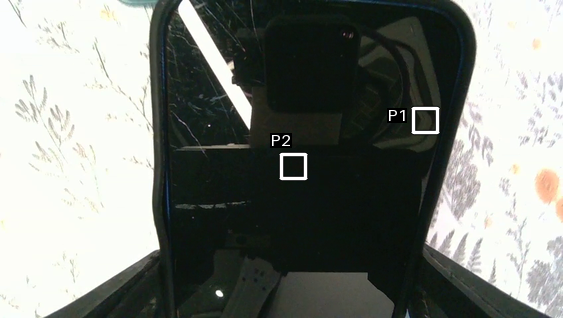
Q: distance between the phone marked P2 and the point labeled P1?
about 36 millimetres
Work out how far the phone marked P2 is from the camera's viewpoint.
about 75 millimetres
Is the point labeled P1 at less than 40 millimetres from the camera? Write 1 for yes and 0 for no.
0
